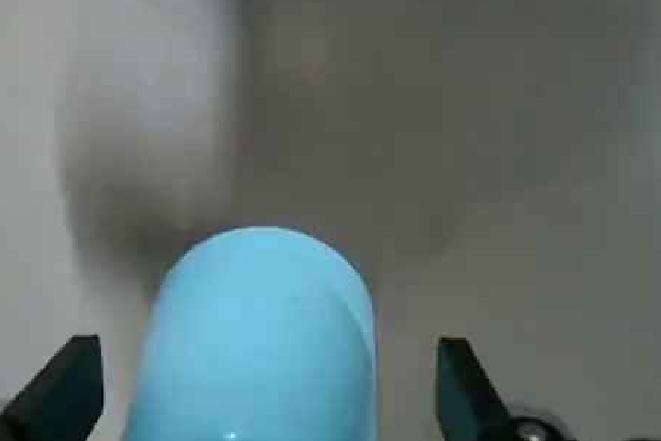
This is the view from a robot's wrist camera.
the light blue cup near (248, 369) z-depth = 0.125 m
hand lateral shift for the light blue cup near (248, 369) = 0.003 m to the left
